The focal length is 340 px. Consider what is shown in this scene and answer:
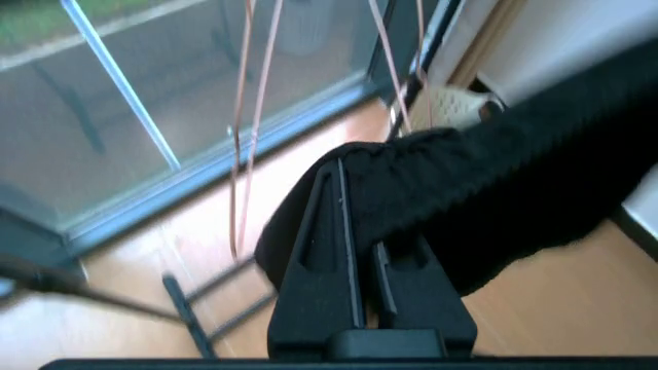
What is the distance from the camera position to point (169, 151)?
4.002 feet

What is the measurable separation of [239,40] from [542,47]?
1227 millimetres

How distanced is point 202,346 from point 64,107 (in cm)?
82.9

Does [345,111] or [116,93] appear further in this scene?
[345,111]

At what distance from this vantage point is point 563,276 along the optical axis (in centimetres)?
135.4

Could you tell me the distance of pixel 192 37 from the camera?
0.918 meters

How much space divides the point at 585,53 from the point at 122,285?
6.408ft

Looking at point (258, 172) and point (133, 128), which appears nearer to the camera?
point (133, 128)

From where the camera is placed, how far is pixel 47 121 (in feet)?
2.816

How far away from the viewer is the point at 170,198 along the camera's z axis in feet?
4.285

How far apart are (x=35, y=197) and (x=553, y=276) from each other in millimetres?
1884

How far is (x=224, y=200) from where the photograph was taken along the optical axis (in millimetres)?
1390

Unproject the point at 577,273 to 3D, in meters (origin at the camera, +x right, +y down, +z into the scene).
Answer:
(1.041, 0.363, 1.365)

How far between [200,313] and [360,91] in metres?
1.174

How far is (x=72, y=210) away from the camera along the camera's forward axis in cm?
115.9

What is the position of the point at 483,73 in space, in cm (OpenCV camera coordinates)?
(78.8, -56.0, 165.2)

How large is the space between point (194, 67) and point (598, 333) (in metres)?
1.726

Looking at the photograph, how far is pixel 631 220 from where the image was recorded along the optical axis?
143.8 cm

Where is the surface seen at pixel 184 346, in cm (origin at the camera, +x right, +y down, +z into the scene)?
(-48.2, 55.2, 114.0)

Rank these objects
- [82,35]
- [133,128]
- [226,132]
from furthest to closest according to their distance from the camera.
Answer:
[226,132], [133,128], [82,35]

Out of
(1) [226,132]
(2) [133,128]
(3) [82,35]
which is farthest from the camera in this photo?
(1) [226,132]

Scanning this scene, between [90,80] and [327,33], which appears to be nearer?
[90,80]

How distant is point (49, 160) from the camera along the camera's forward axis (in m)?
0.950
